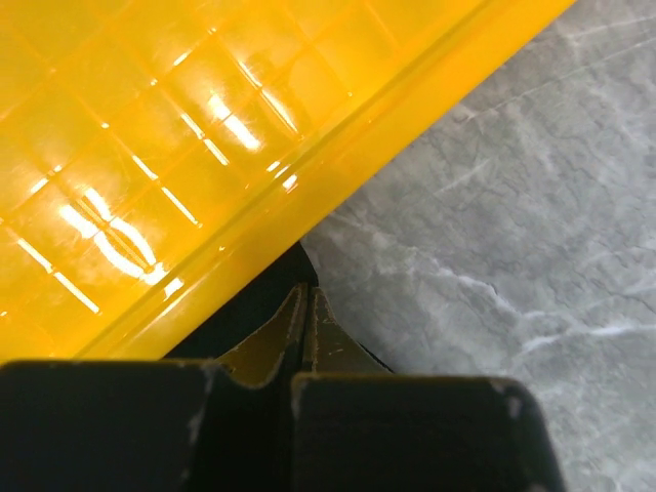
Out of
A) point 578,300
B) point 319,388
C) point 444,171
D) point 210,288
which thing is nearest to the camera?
point 319,388

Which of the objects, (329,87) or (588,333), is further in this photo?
(588,333)

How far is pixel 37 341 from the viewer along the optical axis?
0.546 ft

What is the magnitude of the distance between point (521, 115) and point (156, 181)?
0.527ft

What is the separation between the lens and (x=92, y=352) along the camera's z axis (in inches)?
6.53

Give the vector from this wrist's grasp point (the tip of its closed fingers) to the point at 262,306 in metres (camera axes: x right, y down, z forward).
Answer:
(-0.023, 0.008, 0.030)

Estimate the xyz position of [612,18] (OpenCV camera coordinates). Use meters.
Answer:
(0.127, -0.102, 0.176)

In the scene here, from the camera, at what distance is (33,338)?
0.17 meters

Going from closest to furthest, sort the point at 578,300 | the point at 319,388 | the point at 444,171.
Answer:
the point at 319,388
the point at 444,171
the point at 578,300

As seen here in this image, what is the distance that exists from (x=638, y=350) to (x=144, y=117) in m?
0.27

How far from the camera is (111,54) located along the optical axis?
0.493 feet

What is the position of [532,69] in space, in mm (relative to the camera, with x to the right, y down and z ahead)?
(91, -79, 175)

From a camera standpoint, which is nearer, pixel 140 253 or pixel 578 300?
pixel 140 253

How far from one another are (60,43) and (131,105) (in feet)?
0.10

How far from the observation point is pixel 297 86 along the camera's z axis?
162mm

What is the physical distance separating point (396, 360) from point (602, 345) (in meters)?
0.11

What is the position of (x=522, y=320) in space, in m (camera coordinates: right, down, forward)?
(0.098, 0.036, 0.199)

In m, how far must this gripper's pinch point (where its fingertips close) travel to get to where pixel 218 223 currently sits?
0.05

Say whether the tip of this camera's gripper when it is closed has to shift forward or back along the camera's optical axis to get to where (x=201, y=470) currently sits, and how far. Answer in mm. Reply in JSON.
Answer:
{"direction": "back", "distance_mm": 114}

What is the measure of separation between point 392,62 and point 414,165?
44 mm

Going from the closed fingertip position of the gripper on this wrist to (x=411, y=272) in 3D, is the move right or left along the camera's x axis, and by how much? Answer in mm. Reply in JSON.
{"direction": "right", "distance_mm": 45}

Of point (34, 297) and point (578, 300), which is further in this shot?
point (578, 300)

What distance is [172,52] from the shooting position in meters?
0.15

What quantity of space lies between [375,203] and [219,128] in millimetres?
72

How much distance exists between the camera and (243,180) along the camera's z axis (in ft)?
0.55

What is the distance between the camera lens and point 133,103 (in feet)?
0.51

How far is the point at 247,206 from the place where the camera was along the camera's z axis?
0.550ft
